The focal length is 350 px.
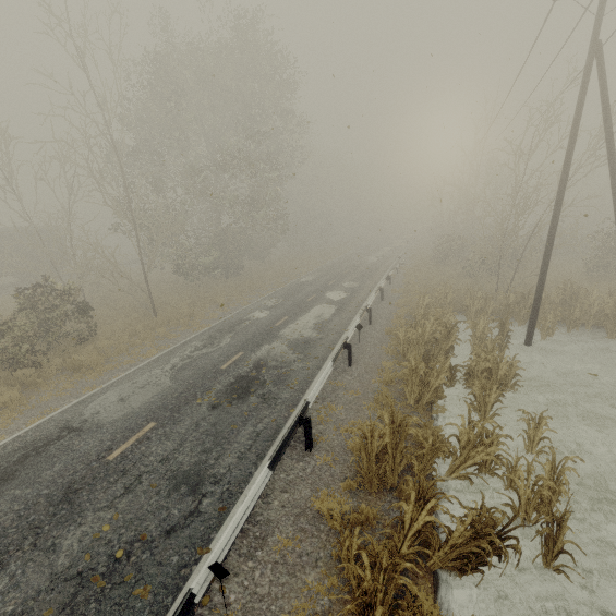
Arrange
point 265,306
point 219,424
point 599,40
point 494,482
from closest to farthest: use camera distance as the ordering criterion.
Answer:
point 494,482 < point 219,424 < point 599,40 < point 265,306

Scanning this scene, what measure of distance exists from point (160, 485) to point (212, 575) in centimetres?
296

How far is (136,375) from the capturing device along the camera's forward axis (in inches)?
510

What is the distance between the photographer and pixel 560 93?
18.1 m

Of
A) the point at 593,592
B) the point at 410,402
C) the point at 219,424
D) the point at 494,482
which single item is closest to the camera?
the point at 593,592

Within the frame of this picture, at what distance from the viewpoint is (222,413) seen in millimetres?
9939

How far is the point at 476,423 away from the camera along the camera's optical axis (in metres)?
7.51

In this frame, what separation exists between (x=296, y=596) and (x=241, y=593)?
34.0 inches

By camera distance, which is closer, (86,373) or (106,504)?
(106,504)

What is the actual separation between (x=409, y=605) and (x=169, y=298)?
76.0ft

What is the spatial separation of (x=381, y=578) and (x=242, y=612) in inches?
103

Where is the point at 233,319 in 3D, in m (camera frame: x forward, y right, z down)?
(19.18, -4.03, 0.69)

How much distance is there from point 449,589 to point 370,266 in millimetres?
30247

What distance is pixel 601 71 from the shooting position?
11.7 m

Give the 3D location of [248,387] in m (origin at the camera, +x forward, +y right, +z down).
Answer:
(11.39, -1.95, 2.63)

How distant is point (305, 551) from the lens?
19.5 feet

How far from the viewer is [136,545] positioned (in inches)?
237

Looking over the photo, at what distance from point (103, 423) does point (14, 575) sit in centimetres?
446

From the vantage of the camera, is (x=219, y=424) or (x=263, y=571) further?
(x=219, y=424)

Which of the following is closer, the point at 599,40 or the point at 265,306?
the point at 599,40

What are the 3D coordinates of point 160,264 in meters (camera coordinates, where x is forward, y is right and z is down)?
(26.55, -10.94, -3.19)

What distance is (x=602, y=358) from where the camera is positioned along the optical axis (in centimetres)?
1330
